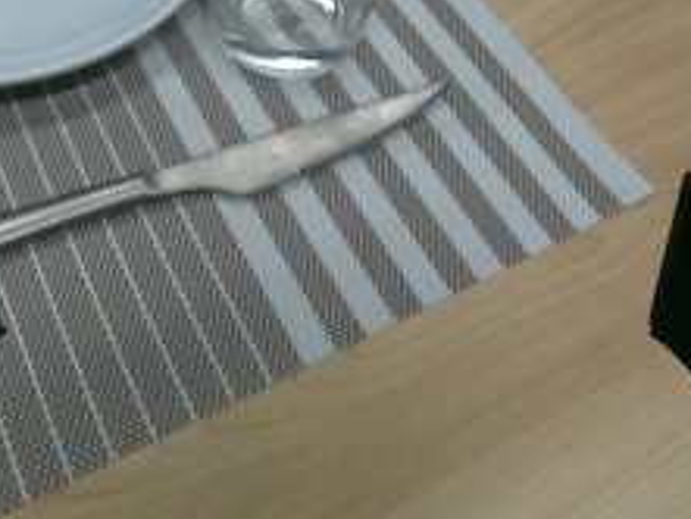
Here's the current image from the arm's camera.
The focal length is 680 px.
Camera-to-knife @ (223, 170) range?
a: 235 mm
b: 469 mm
c: 332 mm
a
From the camera, how far is the placemat @ (89, 298)?
a: 114 mm
b: 394 mm
c: 212 mm
c
What depth does the camera see pixel (645, 54) at?
a: 303 mm
b: 584 mm
a
Can you tell if pixel (642, 445) is more than 400 mm away from the camera?
a: No
b: Yes
a
Could you estimate how far pixel (417, 142) is from the camera?
a: 120 mm
b: 260 mm
c: 55 mm
b
In this image, is pixel (332, 298) over 100 mm away from the camera?
a: No
b: Yes
b
What's the z-distance of pixel (404, 211) from the camera?
a: 151 mm
b: 246 mm
c: 400 mm
b
